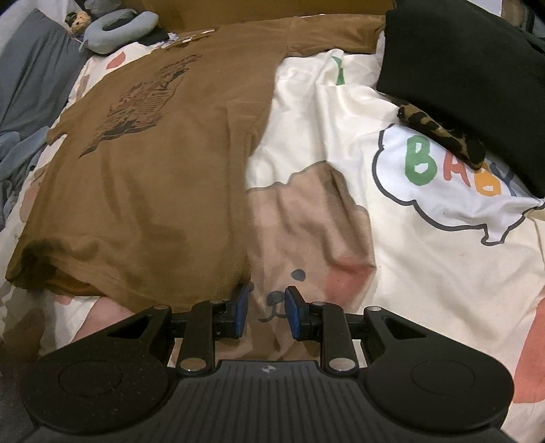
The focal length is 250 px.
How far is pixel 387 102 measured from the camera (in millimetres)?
201

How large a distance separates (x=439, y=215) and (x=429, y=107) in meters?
0.10

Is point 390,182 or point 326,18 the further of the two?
point 326,18

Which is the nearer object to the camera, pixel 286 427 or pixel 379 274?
pixel 286 427

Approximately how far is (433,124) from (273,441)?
0.23 meters

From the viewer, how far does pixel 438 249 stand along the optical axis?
144mm

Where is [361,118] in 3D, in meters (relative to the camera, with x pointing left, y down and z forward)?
(-0.089, -0.102, 0.207)

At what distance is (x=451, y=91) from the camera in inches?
5.99

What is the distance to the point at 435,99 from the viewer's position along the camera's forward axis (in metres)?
0.16

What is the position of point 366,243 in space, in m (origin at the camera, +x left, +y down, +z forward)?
(-0.065, 0.011, 0.155)

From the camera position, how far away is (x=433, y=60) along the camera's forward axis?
0.15 meters

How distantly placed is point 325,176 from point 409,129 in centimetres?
9.8

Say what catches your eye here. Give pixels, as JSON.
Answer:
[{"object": "folded black garment", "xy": [469, 78]}, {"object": "grey neck pillow", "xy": [115, 27]}]

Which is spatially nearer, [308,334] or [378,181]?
[308,334]

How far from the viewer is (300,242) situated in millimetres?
174

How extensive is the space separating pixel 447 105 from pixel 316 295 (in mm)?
197

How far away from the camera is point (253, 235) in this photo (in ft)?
0.59

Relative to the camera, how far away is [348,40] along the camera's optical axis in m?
0.30
